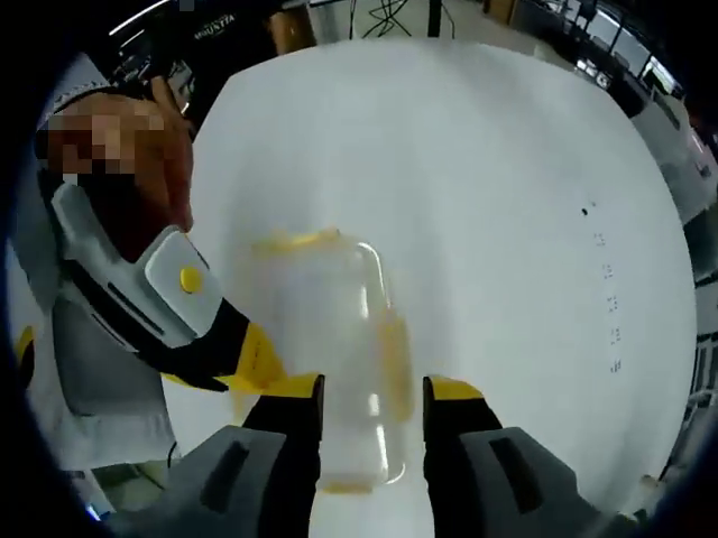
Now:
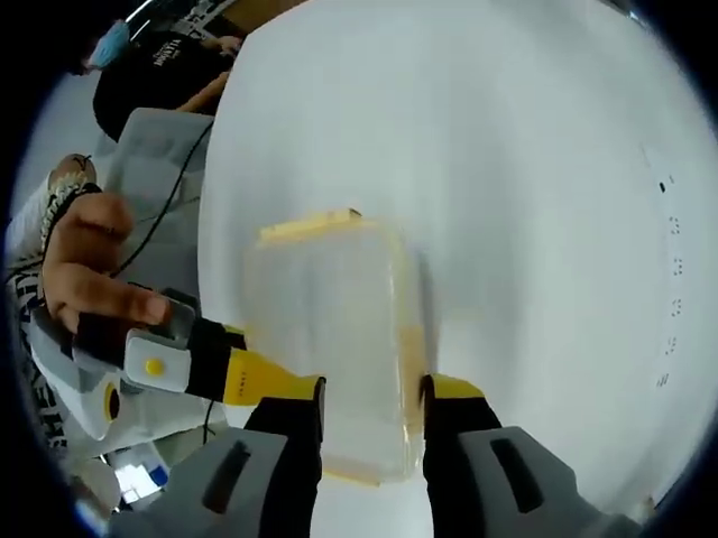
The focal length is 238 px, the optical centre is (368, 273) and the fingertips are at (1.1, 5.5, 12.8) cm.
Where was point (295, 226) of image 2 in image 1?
[286, 239]
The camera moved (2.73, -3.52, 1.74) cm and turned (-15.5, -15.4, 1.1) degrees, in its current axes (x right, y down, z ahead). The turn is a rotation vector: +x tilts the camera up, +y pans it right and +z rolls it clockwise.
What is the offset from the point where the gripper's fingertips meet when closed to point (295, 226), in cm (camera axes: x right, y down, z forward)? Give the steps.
Match in image 1: (286, 239)
Lens distortion: small
With the camera's turn undone = (286, 239) rotated by (15.5, 15.4, -1.1) degrees = (349, 174)
Disparity in x = 349 - 295 = 54 px
Pixels from centre = 349 - 368 = -19 px
Depth = (focal length · move right - pixels from centre · move ahead) / disparity = (238 · 2.73 - (-19) · 1.74) / 54 = (649.74 - (-33.06)) / 54 = 682.8 / 54 = 12.6 cm
Right of the camera ≈ -4.1 cm
Down from the camera ≈ -2.6 cm
From the fingertips = (right, down, depth) - fingertips = (-4.1, -2.6, 12.6) - (1.1, 5.5, 12.8) = (-5.2, -8.1, -0.2) cm
Between the fingers? no
